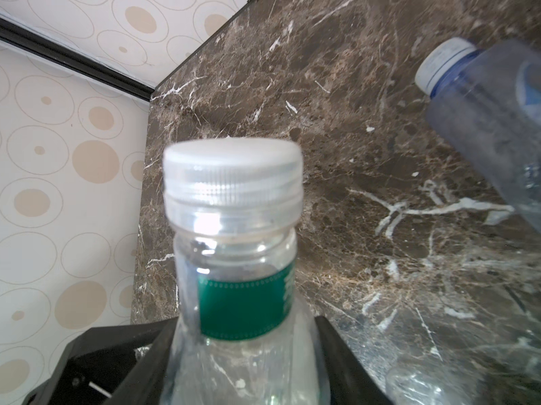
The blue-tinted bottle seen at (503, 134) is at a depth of 13.3 cm.
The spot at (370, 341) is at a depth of 21.0 cm.
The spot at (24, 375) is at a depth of 43.2 cm.
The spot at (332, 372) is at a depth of 7.1 cm.
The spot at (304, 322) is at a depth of 8.9 cm.
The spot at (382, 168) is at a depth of 21.8 cm.
